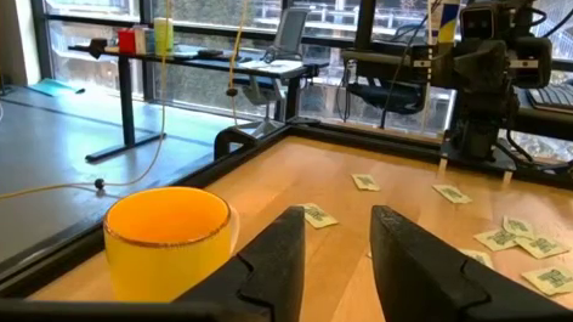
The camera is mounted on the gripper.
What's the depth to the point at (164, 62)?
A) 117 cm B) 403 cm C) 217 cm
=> C
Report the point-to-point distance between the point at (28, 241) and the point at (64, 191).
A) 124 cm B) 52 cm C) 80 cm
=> B
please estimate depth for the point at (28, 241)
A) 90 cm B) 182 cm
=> B
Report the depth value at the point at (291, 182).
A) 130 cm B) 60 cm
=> B
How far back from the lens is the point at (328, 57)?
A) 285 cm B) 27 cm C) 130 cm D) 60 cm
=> A
